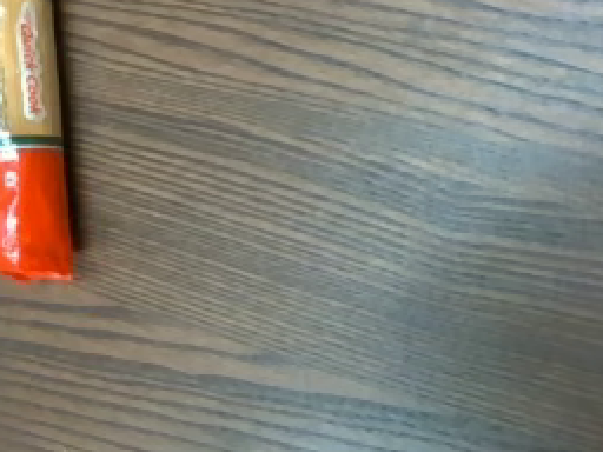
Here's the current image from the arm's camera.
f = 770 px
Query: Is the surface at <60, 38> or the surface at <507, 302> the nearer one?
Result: The surface at <507, 302>.
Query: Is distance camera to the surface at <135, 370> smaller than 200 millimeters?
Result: No.
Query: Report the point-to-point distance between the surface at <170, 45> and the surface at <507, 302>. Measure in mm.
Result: 178 millimeters.
